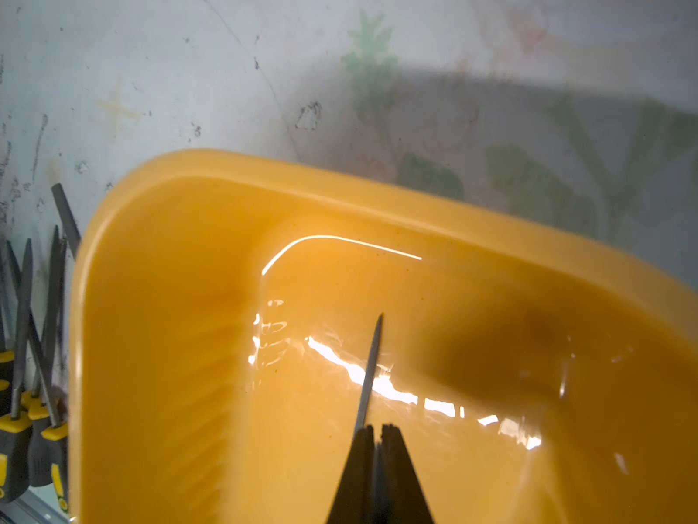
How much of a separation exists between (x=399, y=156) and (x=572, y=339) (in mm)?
88

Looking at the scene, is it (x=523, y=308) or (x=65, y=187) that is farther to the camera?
(x=65, y=187)

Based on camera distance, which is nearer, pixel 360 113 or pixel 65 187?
pixel 360 113

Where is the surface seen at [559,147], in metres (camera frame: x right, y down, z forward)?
(0.072, -0.036, 0.097)

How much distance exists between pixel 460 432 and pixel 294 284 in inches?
3.56

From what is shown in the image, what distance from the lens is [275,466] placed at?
15.0cm

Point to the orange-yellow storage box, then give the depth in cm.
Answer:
(165,318), 10.6 cm

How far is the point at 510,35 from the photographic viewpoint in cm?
9.9

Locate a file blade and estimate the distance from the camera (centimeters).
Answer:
[371,363], 12.5 centimeters

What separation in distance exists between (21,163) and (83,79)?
0.251ft

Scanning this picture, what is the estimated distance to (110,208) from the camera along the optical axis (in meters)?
0.077

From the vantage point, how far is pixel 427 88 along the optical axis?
0.111 m

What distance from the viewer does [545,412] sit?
0.333 feet

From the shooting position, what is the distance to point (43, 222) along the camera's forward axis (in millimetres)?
205

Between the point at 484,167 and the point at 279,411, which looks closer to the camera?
the point at 484,167

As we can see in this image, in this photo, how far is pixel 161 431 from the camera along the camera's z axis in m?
0.117

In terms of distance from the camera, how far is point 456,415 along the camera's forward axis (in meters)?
0.114

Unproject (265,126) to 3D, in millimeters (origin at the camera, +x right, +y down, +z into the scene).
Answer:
(-37, -57, 138)

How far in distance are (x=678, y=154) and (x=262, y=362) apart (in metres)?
0.174
